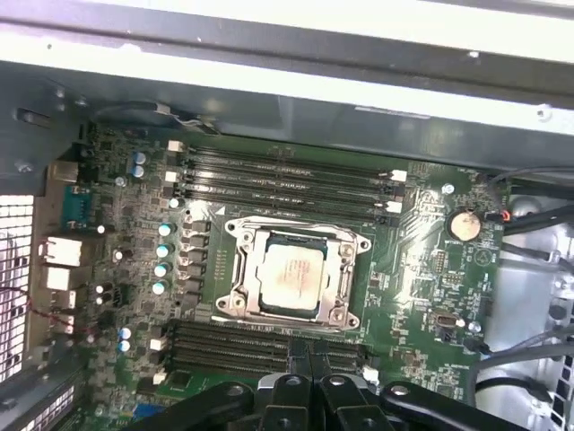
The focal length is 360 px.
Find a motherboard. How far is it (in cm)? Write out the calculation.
Position in the image: (244, 246)
Edge pixels: (91, 279), (501, 243)
Size in the image = √((501 - 91)² + (279 - 243)²) = 412 px
Physical size ≈ 29.3 cm
Distance = focal length · physical size / size in the image = 360 · 29.3 / 412 = 25.6 cm
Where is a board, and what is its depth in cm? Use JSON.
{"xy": [419, 273], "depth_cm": 25.1}
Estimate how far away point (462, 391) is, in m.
0.26
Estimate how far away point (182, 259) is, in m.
0.25
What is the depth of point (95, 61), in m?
0.10
